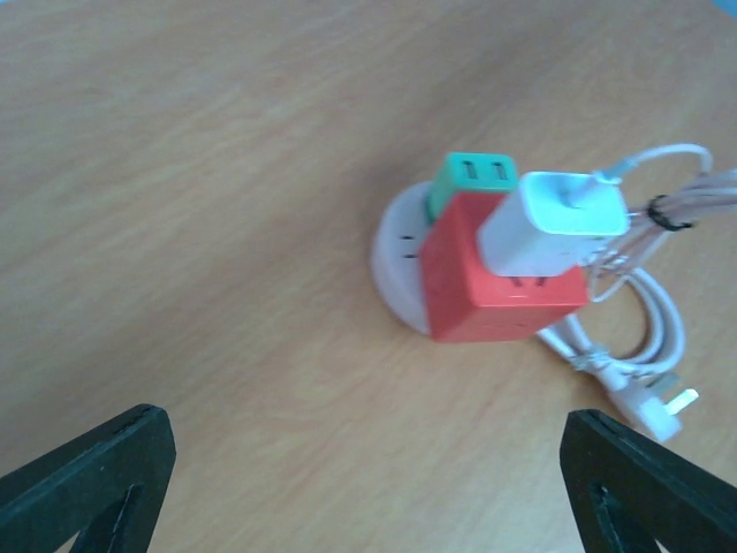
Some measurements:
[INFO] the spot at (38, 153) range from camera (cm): 28.2
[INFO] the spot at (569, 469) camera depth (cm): 9.2
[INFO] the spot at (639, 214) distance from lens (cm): 19.7
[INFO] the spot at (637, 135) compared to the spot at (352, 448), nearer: spot at (352, 448)
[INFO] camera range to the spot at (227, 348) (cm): 25.2
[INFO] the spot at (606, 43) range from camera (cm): 44.9
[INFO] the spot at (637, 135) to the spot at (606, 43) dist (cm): 12.1
